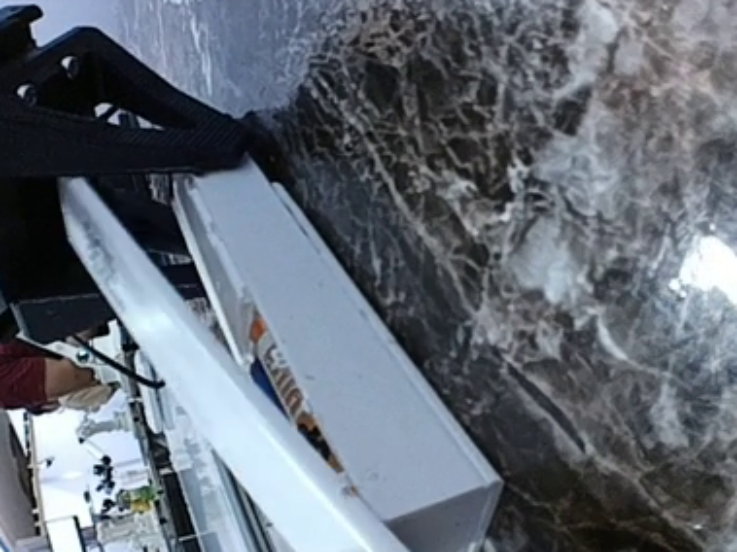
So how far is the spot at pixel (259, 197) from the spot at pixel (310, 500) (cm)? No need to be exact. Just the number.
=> 8
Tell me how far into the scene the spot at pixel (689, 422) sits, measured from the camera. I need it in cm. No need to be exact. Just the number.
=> 6
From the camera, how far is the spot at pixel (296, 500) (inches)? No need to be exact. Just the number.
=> 4
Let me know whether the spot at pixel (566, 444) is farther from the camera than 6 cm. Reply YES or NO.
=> YES
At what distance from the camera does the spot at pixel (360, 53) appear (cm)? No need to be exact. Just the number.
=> 11
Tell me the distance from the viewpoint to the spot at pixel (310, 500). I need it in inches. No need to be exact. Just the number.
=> 4
